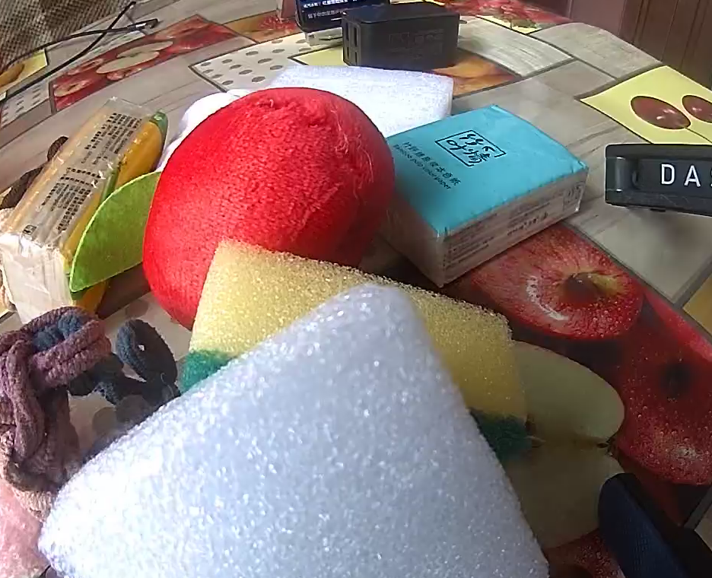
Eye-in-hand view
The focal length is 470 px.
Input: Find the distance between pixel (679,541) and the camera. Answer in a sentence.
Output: By my estimate, pixel (679,541) is 0.063 m from the camera.
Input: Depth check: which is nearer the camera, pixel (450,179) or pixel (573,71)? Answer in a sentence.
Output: In the comparison between pixel (450,179) and pixel (573,71), the closer to the camera is pixel (450,179).
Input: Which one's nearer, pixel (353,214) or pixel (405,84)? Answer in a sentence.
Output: Comparing pixel (353,214) with pixel (405,84), the nearer to the camera is pixel (353,214).
